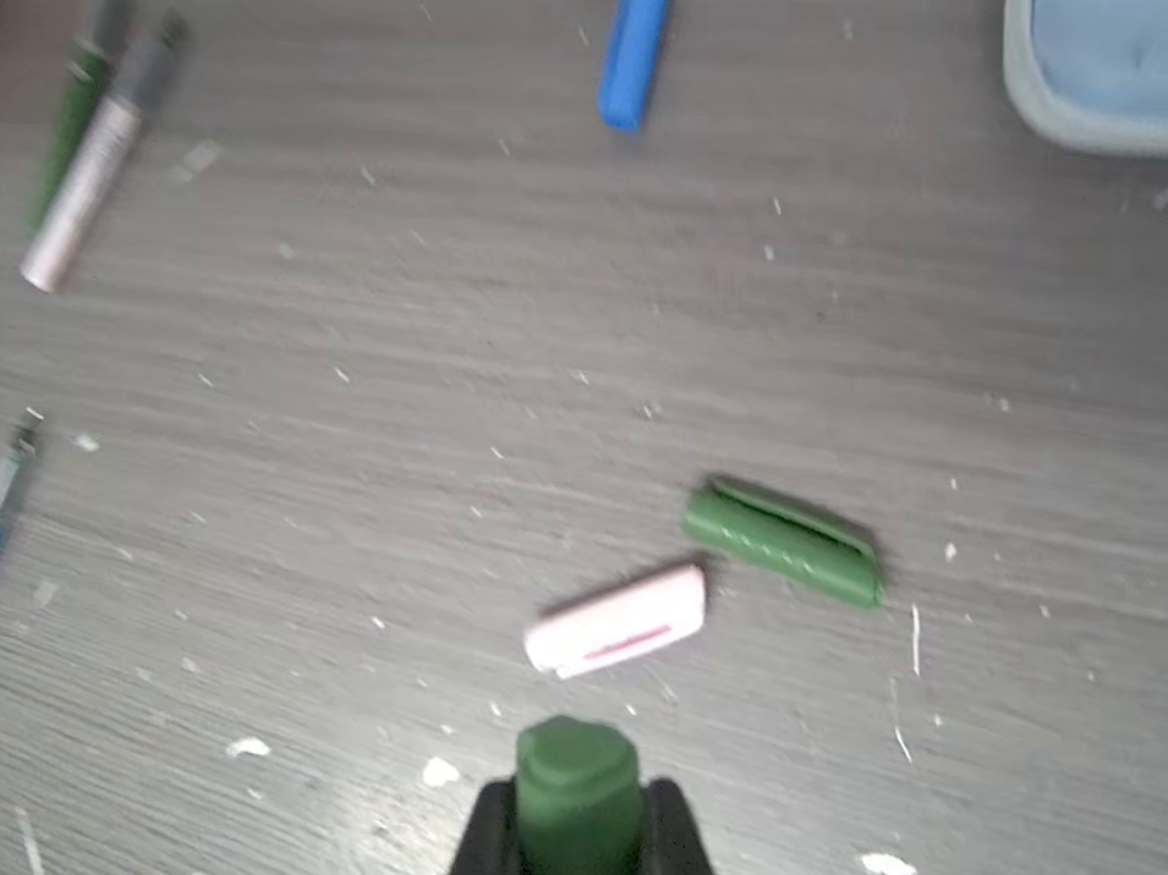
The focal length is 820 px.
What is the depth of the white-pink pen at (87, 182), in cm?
33.2
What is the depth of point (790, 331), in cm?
25.4
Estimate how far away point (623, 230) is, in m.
0.276
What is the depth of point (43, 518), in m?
0.338
